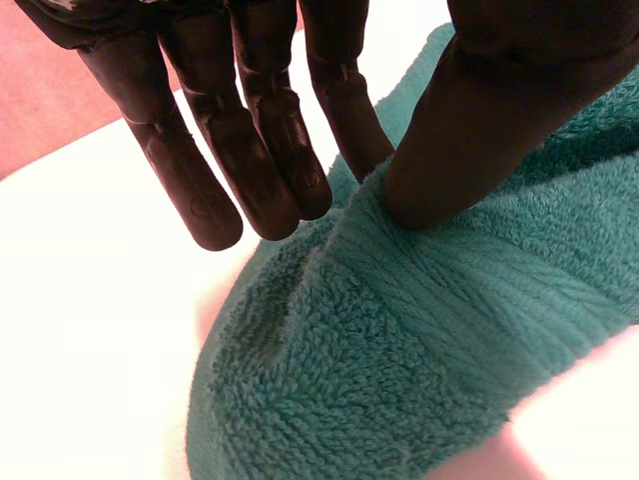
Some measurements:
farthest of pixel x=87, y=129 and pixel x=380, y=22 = pixel x=87, y=129
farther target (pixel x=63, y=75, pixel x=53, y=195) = pixel x=63, y=75
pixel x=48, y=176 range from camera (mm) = 476
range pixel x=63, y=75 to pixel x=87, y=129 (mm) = 74
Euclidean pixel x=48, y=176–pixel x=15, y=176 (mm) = 102
